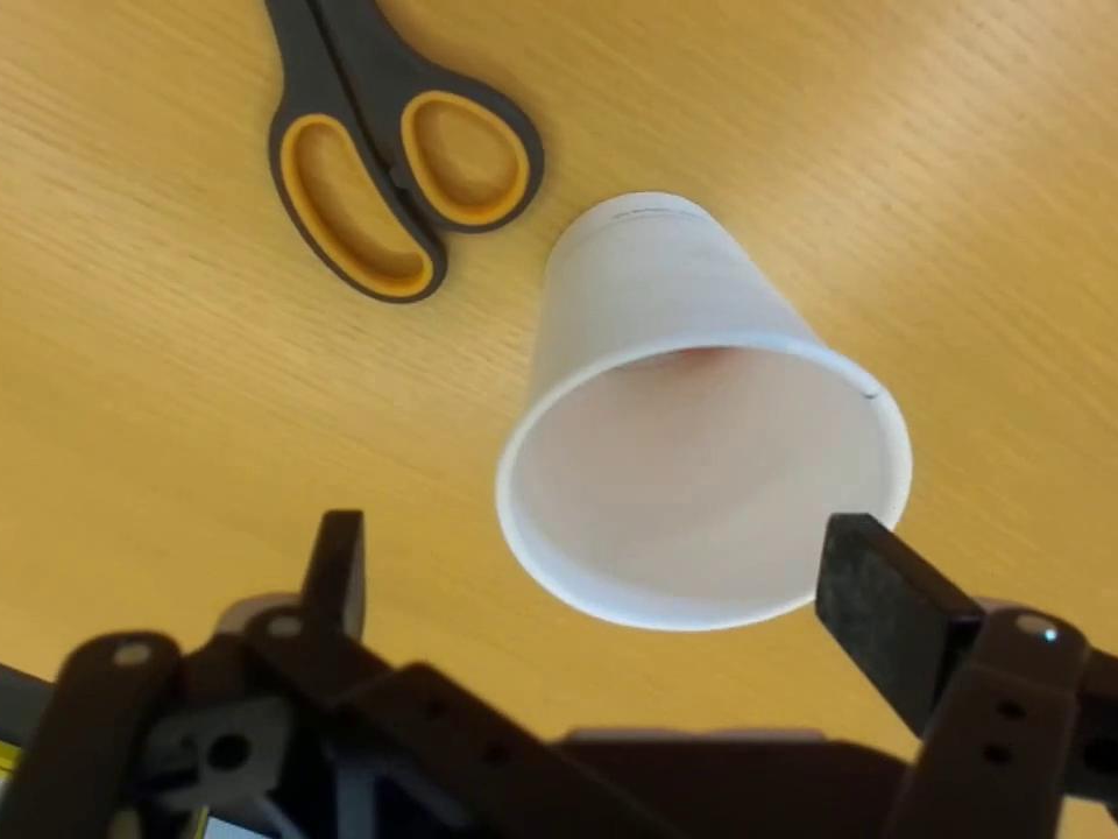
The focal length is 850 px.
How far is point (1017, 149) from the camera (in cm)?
23.9
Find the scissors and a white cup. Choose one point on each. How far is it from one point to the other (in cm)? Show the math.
Scissors: at (366, 83), depth ≈ 23.5 cm
White cup: at (707, 432), depth ≈ 25.2 cm
Difference across the image ≈ 13.9 cm
Depth difference = 25.2 - 23.5 = 1.7 cm
Total distance = √(difference across the image² + depth difference²) = √(13.9² + 1.7²) = 14.0 cm
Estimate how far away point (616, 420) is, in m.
0.261
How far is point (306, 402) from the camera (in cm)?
30.7
